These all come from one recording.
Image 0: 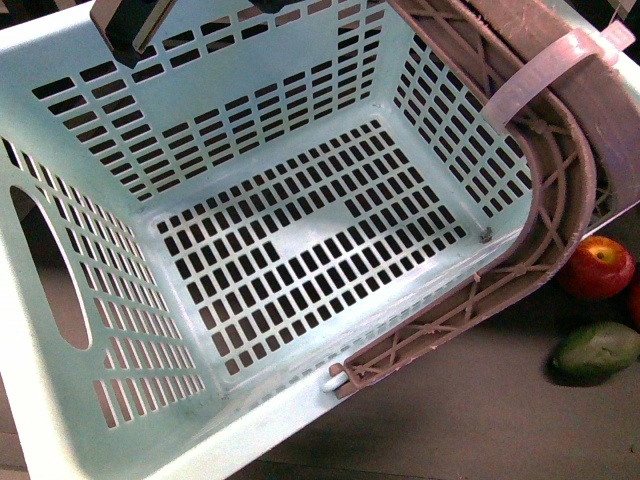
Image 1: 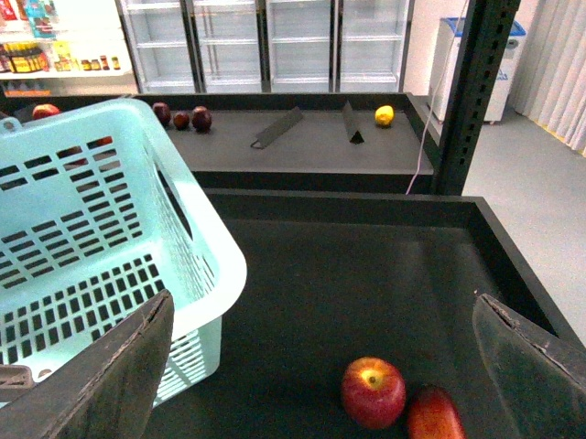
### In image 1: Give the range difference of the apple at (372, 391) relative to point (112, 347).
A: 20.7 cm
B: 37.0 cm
B

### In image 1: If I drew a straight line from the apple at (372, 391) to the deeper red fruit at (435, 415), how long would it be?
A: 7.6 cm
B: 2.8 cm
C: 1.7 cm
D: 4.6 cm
A

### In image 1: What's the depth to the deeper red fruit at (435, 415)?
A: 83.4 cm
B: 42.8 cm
B

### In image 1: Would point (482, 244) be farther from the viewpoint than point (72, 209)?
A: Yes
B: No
A

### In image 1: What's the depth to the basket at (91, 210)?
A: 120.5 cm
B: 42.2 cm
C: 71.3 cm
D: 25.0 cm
B

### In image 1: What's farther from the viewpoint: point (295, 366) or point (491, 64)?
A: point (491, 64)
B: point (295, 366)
A

